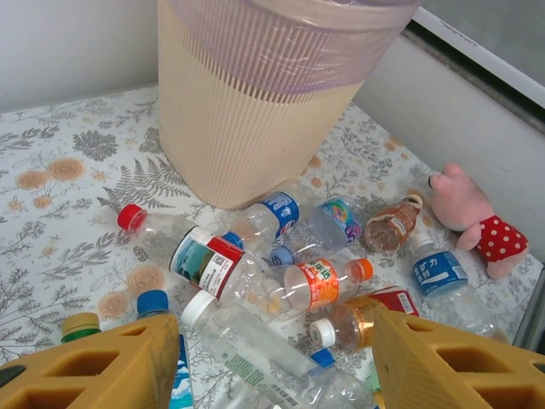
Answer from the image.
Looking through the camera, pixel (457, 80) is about 29.3 inches away.
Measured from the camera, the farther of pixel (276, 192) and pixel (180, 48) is pixel (276, 192).
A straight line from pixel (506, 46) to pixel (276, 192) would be 22.2 inches long.
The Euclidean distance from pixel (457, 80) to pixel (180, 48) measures 25.8 inches.
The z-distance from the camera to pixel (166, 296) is 13.9 inches.
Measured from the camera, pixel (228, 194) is 17.9 inches away.
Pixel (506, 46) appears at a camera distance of 25.4 inches.
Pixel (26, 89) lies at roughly 20.0 inches from the camera.
